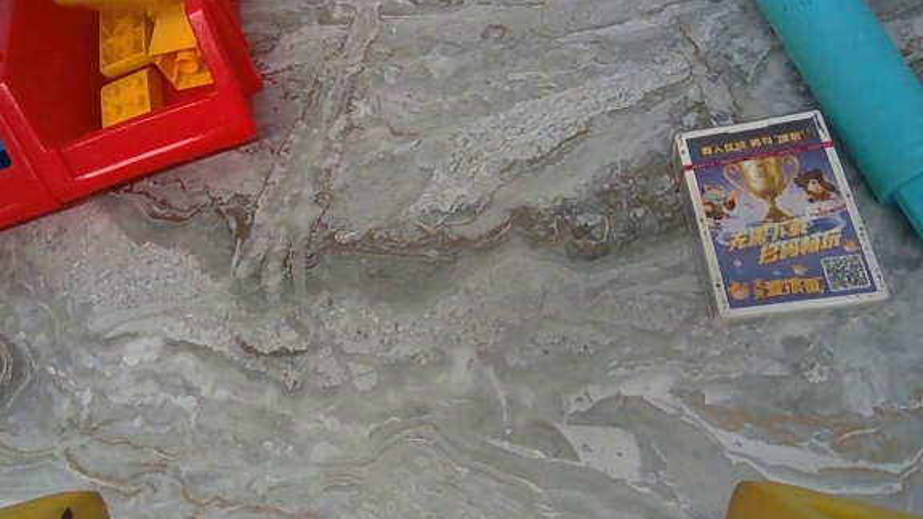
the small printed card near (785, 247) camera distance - 25.0 centimetres
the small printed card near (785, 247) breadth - 6.1 centimetres
